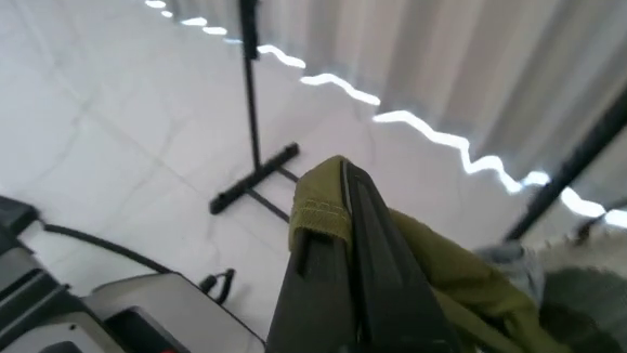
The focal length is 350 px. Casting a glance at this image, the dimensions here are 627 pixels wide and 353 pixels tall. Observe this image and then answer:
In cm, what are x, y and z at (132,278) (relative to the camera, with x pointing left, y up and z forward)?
(35.2, -19.9, 66.9)

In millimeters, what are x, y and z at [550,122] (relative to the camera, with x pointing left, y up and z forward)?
(-741, 167, 1101)

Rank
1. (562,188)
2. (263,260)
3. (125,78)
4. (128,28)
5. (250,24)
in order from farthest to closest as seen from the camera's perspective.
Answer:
(128,28) > (125,78) > (263,260) > (250,24) > (562,188)

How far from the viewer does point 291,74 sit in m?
1.678

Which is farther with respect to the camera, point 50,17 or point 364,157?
point 50,17

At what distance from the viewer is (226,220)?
1.093m

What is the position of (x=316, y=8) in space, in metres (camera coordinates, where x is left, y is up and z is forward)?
(-0.012, 0.691, 1.449)

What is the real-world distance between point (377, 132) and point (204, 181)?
2.280 ft

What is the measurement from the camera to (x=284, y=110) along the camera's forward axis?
1.485 m

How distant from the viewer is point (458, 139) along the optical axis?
54.57 inches

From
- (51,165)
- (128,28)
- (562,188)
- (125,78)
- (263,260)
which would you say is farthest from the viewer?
(128,28)

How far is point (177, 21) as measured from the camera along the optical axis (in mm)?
1962

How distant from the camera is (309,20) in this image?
1.488 meters

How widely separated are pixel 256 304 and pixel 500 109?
3.266ft

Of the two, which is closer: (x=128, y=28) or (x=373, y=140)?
(x=373, y=140)

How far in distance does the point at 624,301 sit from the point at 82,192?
147.3cm

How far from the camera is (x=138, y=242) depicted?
1.023 meters

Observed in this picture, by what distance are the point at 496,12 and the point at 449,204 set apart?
24.11 inches

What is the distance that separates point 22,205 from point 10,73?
3.172 feet

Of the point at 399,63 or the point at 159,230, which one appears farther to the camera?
the point at 399,63

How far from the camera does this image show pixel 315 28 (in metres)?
1.508

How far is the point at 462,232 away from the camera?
3.635 feet

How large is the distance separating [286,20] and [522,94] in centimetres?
106.9
